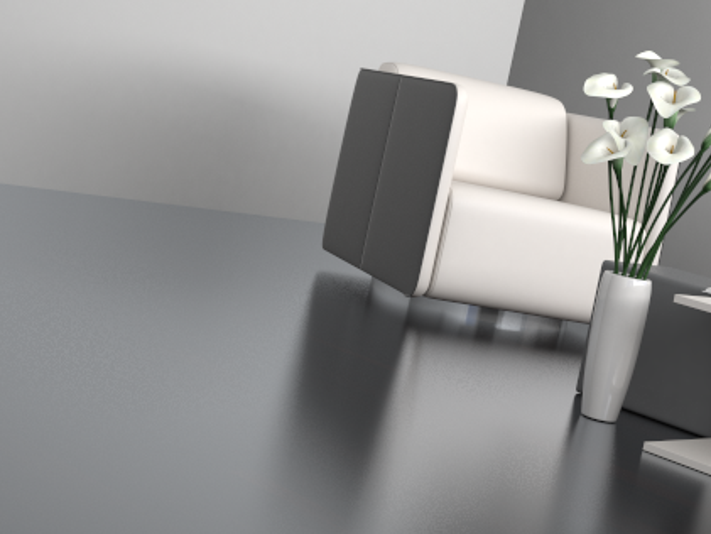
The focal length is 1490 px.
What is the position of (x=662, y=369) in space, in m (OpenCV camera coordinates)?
(0.69, 0.23, 3.35)

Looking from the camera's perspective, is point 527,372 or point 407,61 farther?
point 407,61

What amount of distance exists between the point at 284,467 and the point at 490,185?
2.61 metres

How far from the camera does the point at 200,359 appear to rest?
299cm

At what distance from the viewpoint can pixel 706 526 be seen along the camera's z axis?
2.49 m

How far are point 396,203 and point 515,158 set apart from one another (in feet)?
2.04

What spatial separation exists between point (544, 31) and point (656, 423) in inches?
223

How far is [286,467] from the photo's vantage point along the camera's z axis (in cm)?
232

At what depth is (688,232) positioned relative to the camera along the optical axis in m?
7.92

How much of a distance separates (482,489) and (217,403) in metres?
0.50

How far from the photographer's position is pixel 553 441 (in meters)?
2.91

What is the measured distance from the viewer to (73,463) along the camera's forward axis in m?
2.11

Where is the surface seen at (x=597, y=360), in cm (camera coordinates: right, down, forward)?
(52, 20, 320)

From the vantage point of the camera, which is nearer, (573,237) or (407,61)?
(573,237)

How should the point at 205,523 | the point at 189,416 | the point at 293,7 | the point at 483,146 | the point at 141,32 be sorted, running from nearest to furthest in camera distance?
the point at 205,523 → the point at 189,416 → the point at 483,146 → the point at 141,32 → the point at 293,7

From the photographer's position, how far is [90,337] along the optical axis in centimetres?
298

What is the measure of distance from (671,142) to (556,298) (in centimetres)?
142

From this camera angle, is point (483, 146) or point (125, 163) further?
point (125, 163)

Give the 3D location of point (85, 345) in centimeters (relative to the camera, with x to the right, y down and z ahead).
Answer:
(-51, 14, 290)

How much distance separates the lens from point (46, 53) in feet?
17.5

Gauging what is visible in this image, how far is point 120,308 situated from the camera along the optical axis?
337 centimetres

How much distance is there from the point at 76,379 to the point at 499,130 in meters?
2.49

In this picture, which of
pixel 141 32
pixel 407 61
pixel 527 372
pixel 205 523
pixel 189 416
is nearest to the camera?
pixel 205 523
